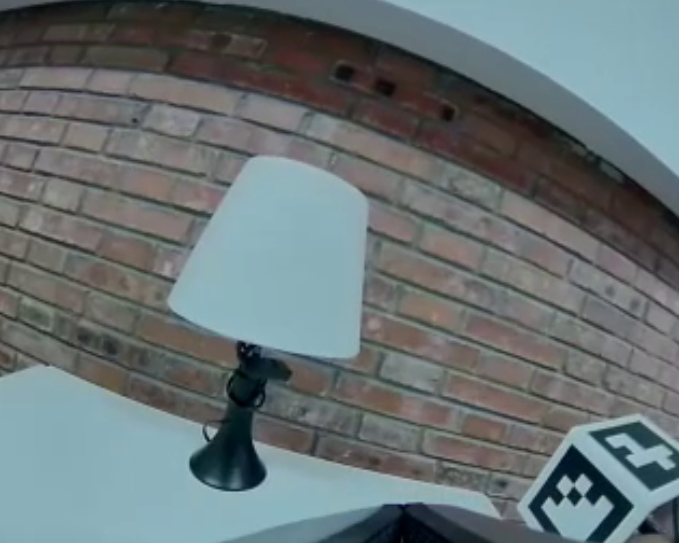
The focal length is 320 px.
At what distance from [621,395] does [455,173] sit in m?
0.609

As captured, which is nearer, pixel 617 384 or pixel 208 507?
pixel 208 507

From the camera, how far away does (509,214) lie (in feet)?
1.790

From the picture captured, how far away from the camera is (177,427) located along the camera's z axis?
0.427m

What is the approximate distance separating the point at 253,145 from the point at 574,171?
0.596 meters

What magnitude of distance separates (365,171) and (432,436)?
1.593ft

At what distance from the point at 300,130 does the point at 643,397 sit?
925 mm

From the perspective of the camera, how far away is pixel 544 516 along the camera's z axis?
120 millimetres

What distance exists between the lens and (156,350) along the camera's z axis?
1.785 feet

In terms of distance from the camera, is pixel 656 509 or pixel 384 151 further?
pixel 384 151

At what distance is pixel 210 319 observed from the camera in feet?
0.896

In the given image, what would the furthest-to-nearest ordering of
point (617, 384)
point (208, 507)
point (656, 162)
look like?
point (617, 384) > point (656, 162) > point (208, 507)

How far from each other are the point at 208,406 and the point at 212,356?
0.295 feet

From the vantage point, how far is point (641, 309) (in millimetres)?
527

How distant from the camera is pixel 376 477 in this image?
0.432 meters

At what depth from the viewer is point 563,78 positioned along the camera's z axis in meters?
0.417

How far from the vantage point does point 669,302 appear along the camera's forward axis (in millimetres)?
526

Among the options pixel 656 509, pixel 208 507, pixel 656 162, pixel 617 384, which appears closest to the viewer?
pixel 656 509

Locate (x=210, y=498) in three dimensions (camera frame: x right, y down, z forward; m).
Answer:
(-0.156, 0.240, 0.301)

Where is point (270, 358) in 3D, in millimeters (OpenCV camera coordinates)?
(-81, 97, 367)

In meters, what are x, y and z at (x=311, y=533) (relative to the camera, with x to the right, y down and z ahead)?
(-0.011, 0.072, 0.073)

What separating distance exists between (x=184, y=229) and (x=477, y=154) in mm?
519
